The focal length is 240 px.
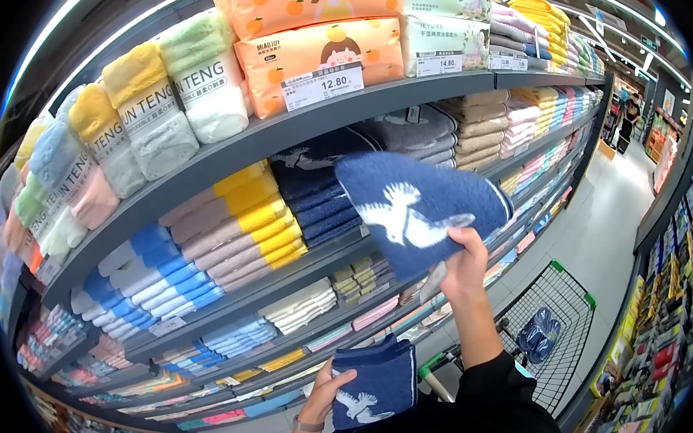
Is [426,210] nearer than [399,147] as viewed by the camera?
Yes

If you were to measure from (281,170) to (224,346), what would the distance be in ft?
1.692

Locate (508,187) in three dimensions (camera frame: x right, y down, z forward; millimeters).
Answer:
(586, -110, 731)

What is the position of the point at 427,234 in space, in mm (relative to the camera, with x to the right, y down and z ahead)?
(92, 20, 263)

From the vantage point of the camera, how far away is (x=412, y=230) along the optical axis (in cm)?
26.3

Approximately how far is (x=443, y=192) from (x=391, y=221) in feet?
0.228

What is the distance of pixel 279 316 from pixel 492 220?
0.526 metres

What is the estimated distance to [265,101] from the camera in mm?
250

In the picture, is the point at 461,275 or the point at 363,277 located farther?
the point at 363,277

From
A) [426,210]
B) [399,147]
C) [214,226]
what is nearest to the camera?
[426,210]

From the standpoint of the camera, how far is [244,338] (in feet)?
1.801

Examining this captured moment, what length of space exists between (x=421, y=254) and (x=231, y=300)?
1.238 feet

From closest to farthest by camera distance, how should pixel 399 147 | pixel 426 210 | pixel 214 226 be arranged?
1. pixel 426 210
2. pixel 214 226
3. pixel 399 147

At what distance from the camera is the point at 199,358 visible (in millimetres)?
517

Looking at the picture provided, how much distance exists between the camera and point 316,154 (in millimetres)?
403

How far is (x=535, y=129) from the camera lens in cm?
58.6

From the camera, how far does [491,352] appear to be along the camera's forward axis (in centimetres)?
29.3

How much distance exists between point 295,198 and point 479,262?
28.4cm

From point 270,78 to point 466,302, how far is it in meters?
0.374

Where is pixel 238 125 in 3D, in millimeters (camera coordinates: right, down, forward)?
(-124, -105, 242)

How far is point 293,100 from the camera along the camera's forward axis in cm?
25.3

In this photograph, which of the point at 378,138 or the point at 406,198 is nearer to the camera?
the point at 406,198

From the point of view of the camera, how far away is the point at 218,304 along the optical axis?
42.1cm
